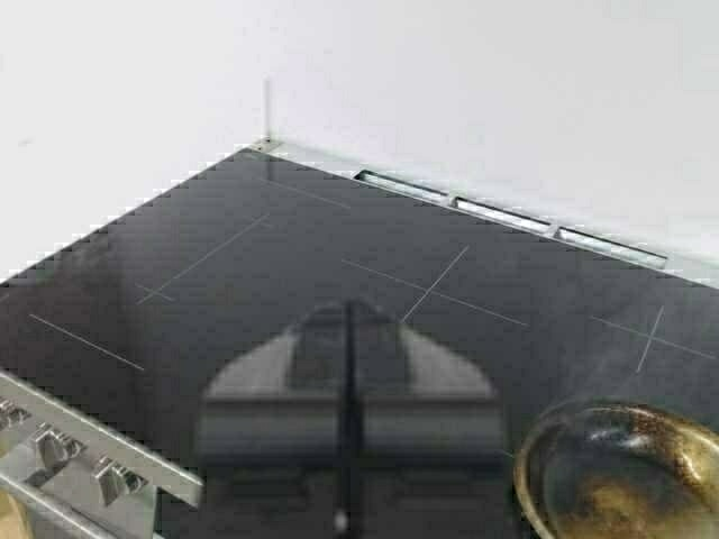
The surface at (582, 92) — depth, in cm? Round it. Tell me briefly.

Roughly 78 cm.

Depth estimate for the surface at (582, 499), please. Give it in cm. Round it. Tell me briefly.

The depth is 57 cm.

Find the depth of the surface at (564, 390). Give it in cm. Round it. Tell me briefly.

65 cm or so.

